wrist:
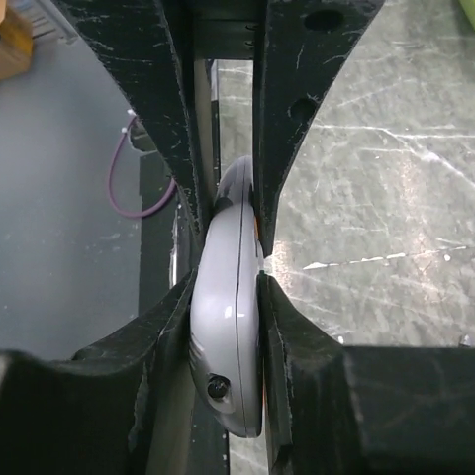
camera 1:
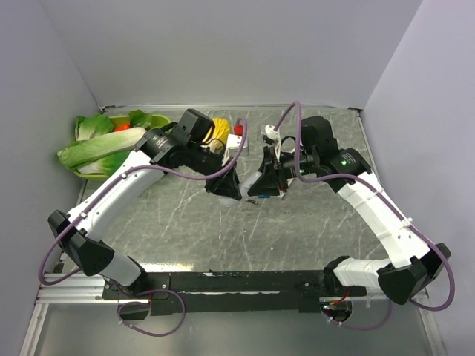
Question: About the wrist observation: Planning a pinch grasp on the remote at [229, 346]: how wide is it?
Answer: 1.6 cm.

